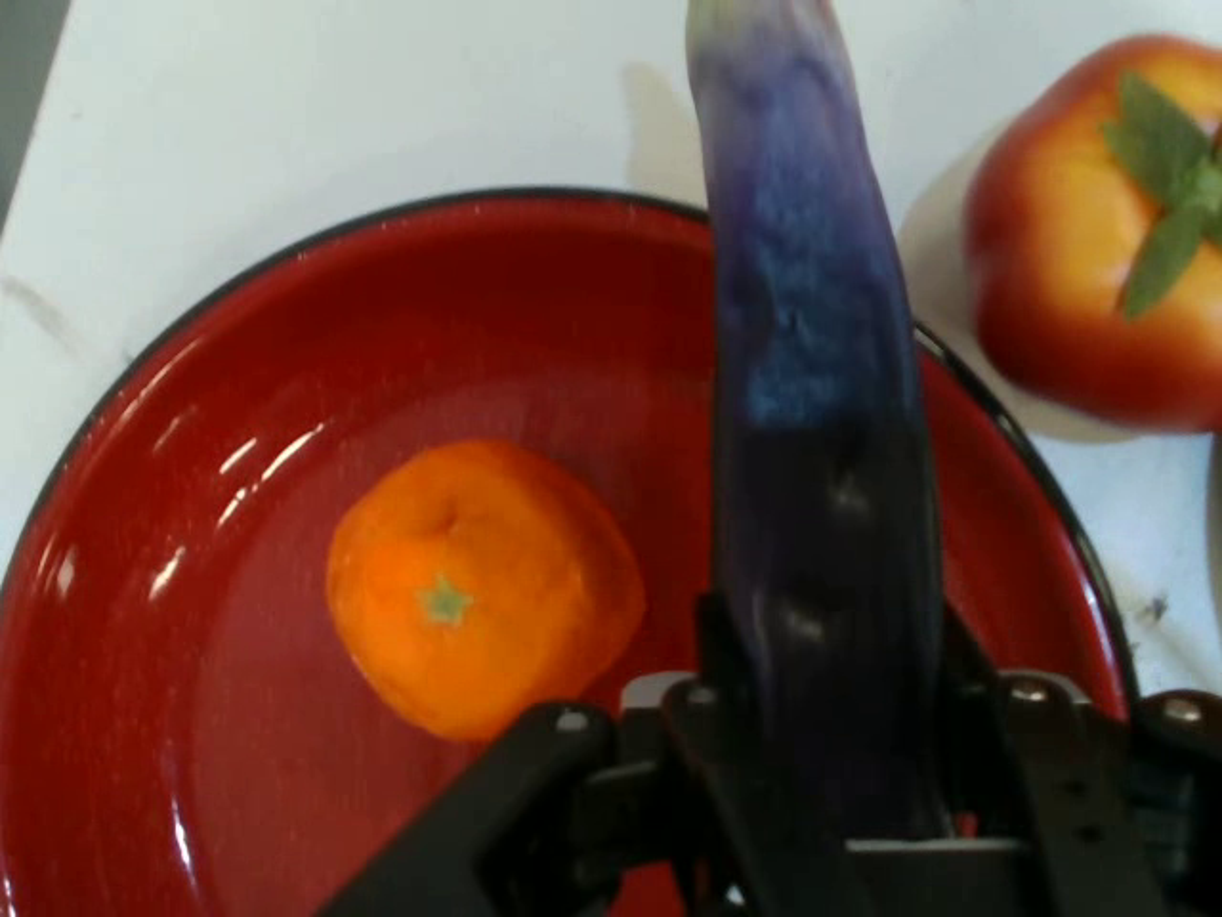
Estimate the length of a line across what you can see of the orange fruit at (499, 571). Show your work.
Physical span ≈ 6.4 cm
Edges: (358, 666), (601, 504)
Apparent span = √((601 - 358)² + (666 - 504)²) = 292 px
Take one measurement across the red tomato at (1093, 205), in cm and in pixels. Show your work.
Physical span ≈ 6.9 cm
Edges: (1093, 56), (1093, 415)
Apparent span = 415 - 56 = 359 px
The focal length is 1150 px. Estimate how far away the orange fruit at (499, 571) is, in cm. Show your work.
Distance = focal length × physical span / apparent span = 1150 × 6.4 / 292 = 25.2 cm
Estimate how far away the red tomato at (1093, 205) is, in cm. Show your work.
Distance = focal length × physical span / apparent span = 1150 × 6.9 / 359 = 22.1 cm
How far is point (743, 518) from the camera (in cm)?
16.2
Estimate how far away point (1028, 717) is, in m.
0.125
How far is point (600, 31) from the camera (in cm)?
29.0
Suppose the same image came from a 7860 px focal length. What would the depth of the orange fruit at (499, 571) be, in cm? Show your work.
Distance = focal length × physical span / apparent span = 7860 × 6.4 / 292 = 172.3 cm
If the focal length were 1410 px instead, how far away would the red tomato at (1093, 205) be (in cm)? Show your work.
Distance = focal length × physical span / apparent span = 1410 × 6.9 / 359 = 27.1 cm
